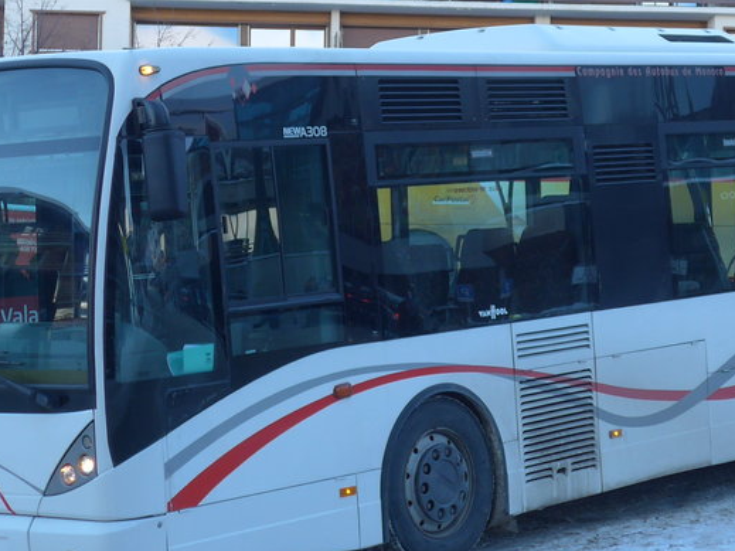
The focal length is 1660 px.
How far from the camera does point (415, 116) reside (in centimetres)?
946

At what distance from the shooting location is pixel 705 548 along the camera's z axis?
9.50 m

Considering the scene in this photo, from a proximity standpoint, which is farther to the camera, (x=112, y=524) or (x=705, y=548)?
(x=705, y=548)

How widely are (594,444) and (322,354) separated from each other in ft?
7.39

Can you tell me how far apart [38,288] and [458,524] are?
2.78m

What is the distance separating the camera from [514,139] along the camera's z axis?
9955 mm

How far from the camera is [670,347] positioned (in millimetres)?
10753

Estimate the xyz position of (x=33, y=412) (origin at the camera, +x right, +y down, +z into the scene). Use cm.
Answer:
(-162, 66, 818)

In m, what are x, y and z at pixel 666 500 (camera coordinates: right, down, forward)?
(2.05, 1.54, 11.40)

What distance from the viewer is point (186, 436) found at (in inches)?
322

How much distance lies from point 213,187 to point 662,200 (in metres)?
3.59

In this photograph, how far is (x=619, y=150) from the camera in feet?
34.7

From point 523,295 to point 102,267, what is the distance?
292 centimetres

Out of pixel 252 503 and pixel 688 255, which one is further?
pixel 688 255

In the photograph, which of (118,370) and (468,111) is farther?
(468,111)

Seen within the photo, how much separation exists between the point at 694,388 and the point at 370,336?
113 inches

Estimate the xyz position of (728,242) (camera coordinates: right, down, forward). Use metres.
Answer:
(2.47, -0.22, 11.25)

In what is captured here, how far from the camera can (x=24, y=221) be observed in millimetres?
8327

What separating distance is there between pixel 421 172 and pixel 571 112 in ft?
4.66

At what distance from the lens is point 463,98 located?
976 cm

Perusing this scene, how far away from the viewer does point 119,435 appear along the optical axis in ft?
26.1
